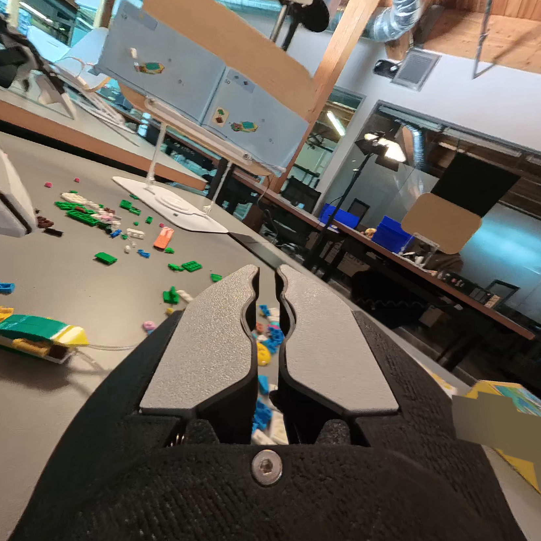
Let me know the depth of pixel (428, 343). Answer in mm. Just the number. 3457
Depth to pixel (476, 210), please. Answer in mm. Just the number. 1385
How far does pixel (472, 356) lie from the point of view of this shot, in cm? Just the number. 333.1
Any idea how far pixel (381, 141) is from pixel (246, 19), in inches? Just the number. 179.8
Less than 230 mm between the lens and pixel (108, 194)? Nope.
